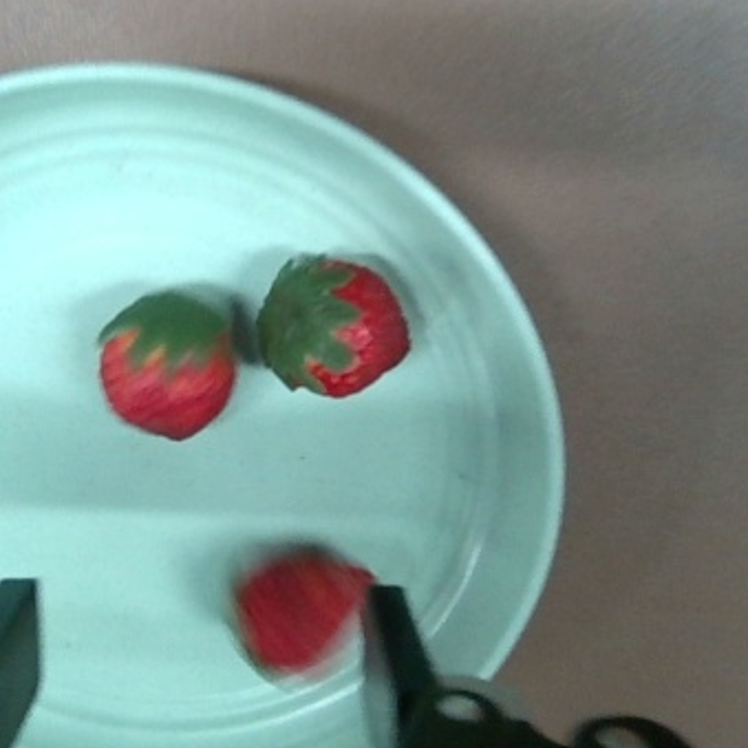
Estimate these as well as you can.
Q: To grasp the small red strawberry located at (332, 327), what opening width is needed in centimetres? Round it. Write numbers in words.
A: three centimetres
